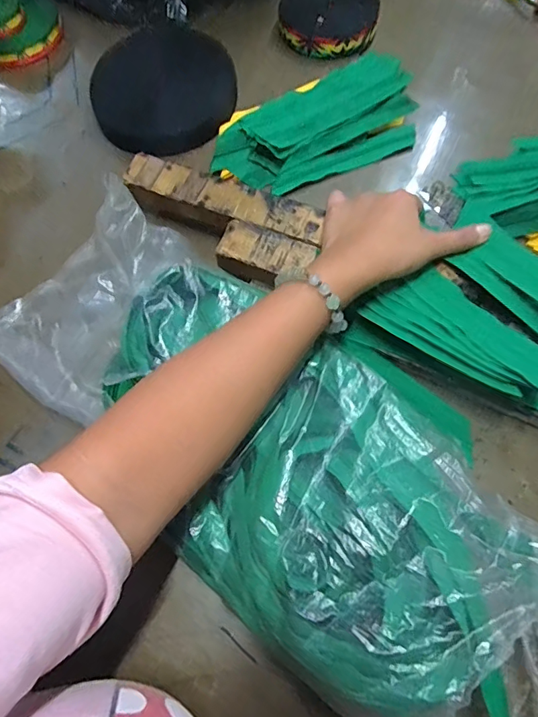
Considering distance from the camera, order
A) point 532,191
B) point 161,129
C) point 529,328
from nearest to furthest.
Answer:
point 529,328 < point 532,191 < point 161,129

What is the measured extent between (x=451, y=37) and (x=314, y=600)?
0.633 m

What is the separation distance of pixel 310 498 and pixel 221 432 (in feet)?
0.244

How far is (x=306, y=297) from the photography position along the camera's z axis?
0.306m

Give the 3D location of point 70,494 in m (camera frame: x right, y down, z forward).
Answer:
(-0.090, 0.062, 0.210)

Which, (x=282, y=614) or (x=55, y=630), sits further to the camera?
(x=282, y=614)

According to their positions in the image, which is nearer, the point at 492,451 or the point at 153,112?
the point at 492,451

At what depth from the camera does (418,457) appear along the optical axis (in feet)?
0.987

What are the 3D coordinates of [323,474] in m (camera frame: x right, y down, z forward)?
(0.035, 0.075, 0.298)

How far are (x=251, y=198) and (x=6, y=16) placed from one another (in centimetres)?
38.2

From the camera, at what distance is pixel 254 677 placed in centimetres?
33.0

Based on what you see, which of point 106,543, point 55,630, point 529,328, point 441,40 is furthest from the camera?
point 441,40

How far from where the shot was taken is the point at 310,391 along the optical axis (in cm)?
32.6

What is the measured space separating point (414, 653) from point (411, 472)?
0.099 meters

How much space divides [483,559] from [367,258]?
203 millimetres

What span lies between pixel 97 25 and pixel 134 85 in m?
0.157

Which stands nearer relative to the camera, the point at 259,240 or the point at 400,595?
the point at 400,595

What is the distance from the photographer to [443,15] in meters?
0.570

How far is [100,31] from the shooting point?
1.824ft

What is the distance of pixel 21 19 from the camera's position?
525 millimetres

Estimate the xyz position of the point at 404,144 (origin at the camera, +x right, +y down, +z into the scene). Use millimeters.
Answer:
(143, -227, 489)

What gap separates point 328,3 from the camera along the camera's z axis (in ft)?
1.711

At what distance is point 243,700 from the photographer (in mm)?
324
